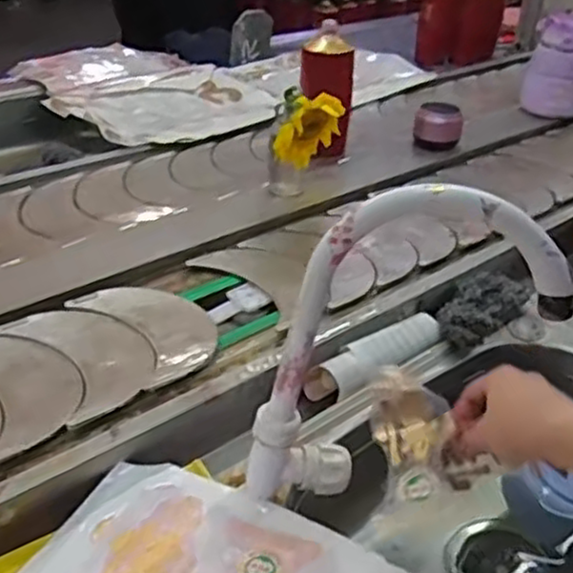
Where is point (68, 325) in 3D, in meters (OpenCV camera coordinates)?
(-0.226, 0.040, 0.754)

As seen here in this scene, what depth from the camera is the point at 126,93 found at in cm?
132.5

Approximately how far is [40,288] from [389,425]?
42.2 cm

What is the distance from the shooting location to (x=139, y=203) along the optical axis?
39.79 inches

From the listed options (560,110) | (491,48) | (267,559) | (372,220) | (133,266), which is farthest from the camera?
(491,48)

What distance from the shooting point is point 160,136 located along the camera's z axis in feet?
3.773

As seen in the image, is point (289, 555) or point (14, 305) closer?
point (289, 555)

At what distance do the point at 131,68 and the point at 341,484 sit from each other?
3.978 ft

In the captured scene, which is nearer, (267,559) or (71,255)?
(267,559)

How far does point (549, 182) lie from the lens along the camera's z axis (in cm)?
111.3

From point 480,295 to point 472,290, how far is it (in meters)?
0.012

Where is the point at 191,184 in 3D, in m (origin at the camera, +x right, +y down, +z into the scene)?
(-0.140, -0.150, 1.058)

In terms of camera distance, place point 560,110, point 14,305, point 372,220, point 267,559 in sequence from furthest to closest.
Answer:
point 560,110 > point 14,305 > point 267,559 > point 372,220

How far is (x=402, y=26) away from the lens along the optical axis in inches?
84.13

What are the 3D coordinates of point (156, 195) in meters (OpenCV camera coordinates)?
(-0.184, -0.129, 1.027)

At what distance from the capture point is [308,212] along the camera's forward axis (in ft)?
3.270

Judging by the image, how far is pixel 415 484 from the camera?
0.578 meters

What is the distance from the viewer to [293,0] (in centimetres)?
207.5

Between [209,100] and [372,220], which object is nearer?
[372,220]

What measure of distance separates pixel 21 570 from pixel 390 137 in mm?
920

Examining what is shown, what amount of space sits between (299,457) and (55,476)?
0.643ft

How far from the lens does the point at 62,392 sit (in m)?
0.679

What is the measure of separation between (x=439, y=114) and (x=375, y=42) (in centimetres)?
107.3
